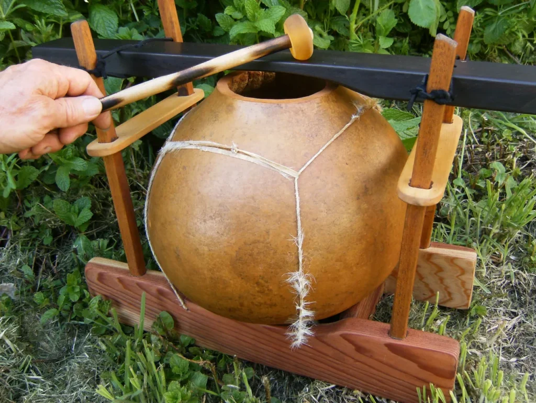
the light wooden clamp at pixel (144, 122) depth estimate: 90.9 cm
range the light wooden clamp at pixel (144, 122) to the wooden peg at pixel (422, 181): 33.7 cm
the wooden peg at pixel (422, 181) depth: 76.1 cm
